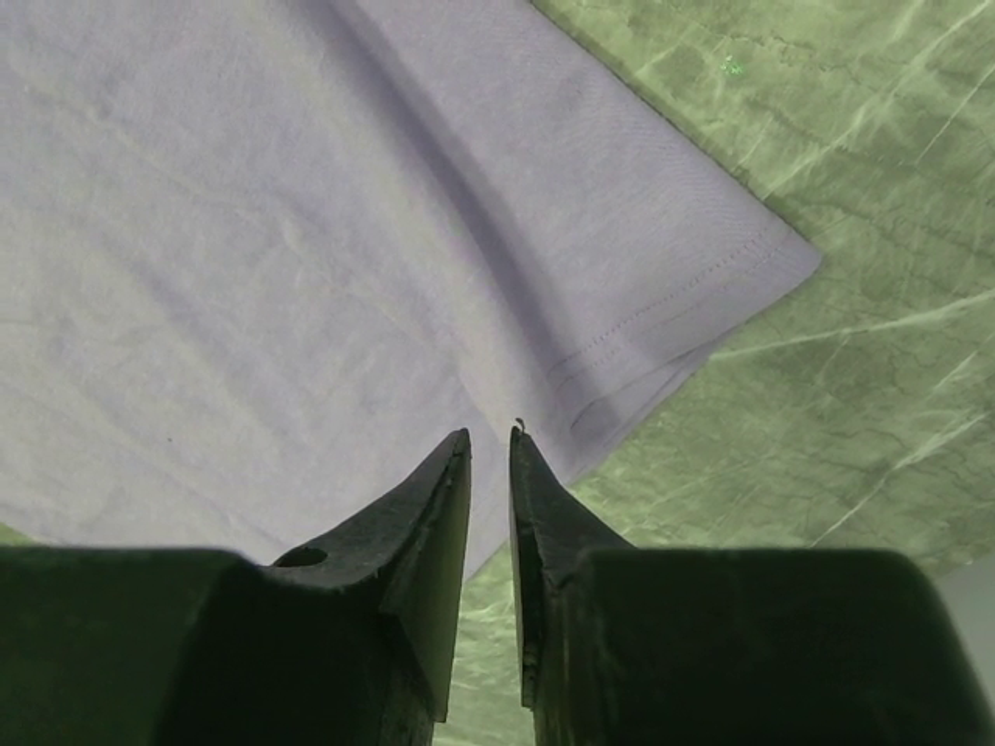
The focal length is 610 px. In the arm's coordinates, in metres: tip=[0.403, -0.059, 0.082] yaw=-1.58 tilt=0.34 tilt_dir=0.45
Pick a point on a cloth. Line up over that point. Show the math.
Cloth: at (319, 237)
Going straight down, the gripper lands at: (526, 316)
Offset right in the image ≈ -0.069 m
Offset up in the image ≈ 0.024 m
Image right, in the arm's axes = (cos(yaw), sin(yaw)) = (cos(-1.58), sin(-1.58)) = (-0.009, -1.000)
Image up, in the arm's axes = (-sin(yaw), cos(yaw)) = (1.000, -0.009)
Move = offset right × image right + offset up × image up = -0.069 × (-0.009, -1.000) + 0.024 × (1.000, -0.009) = (0.025, 0.069) m
Goal = tip + move = (0.403, -0.059) + (0.025, 0.069) = (0.428, 0.010) m
Length of the move = √(0.025² + 0.069²) = 0.073 m
Lined up before moving (within 0.02 m)? 0.073 ≥ 0.02, so no
